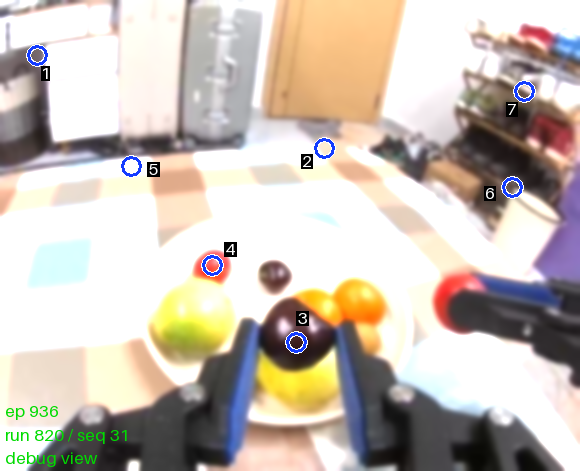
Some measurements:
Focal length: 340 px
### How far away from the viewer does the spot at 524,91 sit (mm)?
1150 mm

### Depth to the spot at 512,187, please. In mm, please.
1313 mm

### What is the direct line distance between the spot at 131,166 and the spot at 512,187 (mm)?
1550 mm

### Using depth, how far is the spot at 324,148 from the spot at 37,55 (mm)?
1708 mm

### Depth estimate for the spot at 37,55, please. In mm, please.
1188 mm

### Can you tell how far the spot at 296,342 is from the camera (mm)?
113 mm

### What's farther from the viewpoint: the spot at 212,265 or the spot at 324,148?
The spot at 324,148

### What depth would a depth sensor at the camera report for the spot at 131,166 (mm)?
442 mm

